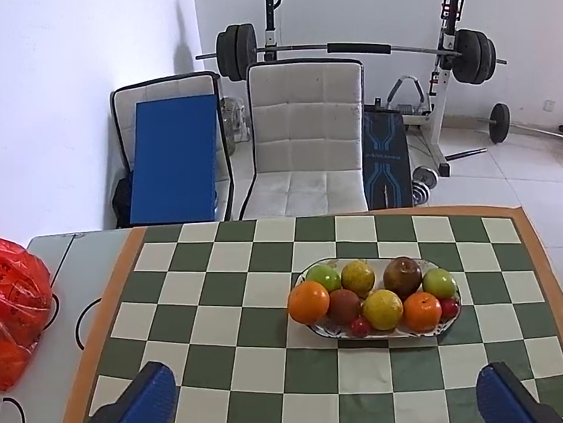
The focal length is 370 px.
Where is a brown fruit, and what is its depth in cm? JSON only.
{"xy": [403, 275], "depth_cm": 56.6}
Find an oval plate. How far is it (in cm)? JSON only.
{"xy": [326, 329], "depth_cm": 55.3}
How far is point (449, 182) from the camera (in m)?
1.984
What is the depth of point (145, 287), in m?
0.625
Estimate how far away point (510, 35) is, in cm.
187.2
